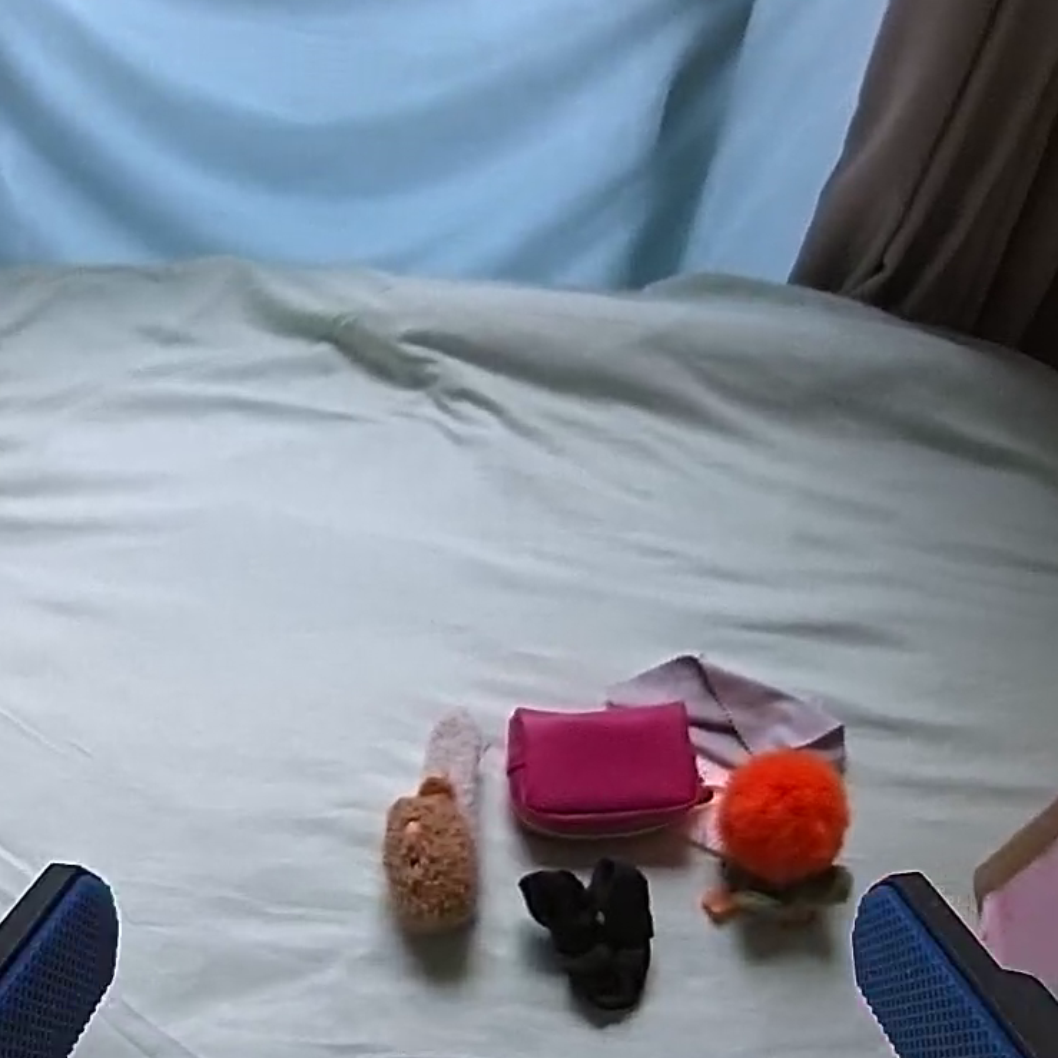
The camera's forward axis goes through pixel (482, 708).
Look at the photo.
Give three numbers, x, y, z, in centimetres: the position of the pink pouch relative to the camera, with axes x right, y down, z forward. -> (5.2, 6.4, 43.3)
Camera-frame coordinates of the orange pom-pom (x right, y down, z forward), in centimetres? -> (14.7, 7.5, 40.6)
